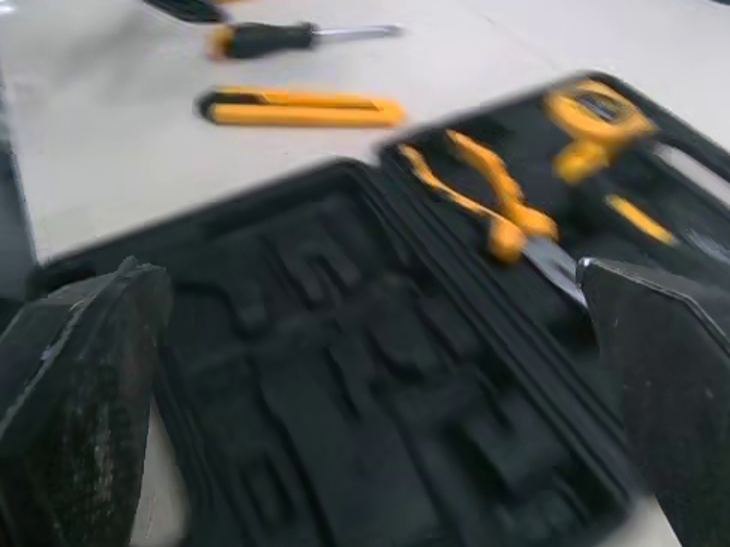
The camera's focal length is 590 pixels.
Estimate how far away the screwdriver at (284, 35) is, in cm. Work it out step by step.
True size ≈ 14.6 cm
Endpoints: (210, 44), (385, 25)
Size in pixels = √((385 − 210)² + (44 − 25)²) = 176 px
Distance from the camera = focal length × true size ÷ size in pixels = 590 × 14.6 ÷ 176 = 48.9 cm
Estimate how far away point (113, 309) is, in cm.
7.5
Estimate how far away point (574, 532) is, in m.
0.219
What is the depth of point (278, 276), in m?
0.306
